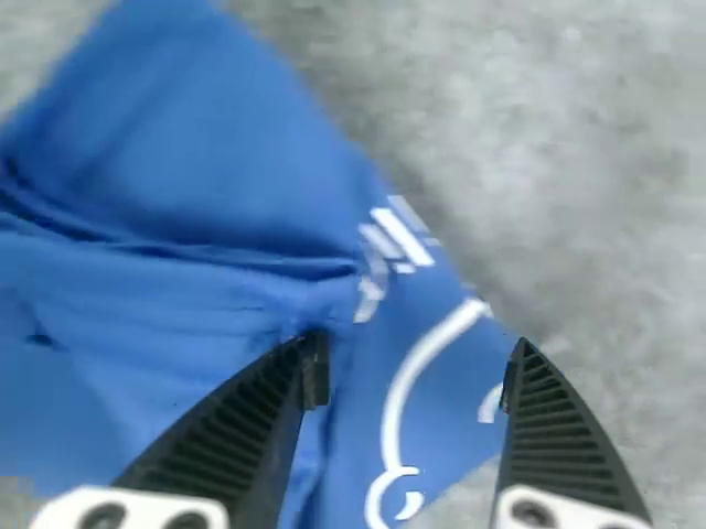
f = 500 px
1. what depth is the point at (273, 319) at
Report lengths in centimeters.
The point at (273, 319) has a depth from the camera of 14.1 cm.
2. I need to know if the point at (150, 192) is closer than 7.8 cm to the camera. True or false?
False
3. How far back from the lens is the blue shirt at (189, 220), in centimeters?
The estimated depth of the blue shirt at (189, 220) from the camera is 13.7 cm.
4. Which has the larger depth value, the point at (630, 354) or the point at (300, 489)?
Checking the point at (630, 354) against the point at (300, 489), the farther from the camera turns out to be the point at (630, 354).
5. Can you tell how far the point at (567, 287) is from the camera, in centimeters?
Along the camera's viewing axis, the point at (567, 287) is 16.7 cm out.
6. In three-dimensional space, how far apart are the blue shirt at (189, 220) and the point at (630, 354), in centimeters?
The distance from the blue shirt at (189, 220) to the point at (630, 354) is 15.2 cm.
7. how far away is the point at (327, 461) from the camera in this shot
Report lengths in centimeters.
In camera coordinates, the point at (327, 461) has a depth of 15.4 cm.
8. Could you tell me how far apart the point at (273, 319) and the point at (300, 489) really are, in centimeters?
The point at (273, 319) and the point at (300, 489) are 5.4 cm apart.
